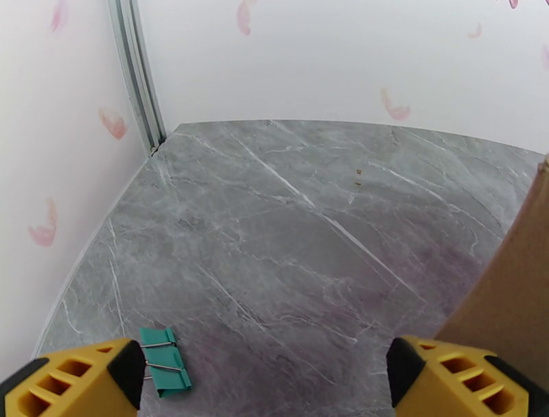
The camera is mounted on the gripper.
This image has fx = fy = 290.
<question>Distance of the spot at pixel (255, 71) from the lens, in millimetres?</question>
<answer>393 millimetres</answer>
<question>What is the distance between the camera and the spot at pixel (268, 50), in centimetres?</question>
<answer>36.8 centimetres</answer>
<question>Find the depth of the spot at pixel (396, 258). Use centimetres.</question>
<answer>23.2 centimetres</answer>
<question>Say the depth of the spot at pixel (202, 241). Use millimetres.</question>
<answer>265 millimetres</answer>
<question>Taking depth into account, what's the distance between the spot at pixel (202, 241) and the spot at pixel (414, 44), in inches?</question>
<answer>15.3 inches</answer>
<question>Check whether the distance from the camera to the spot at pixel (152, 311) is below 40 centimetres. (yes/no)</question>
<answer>Yes</answer>
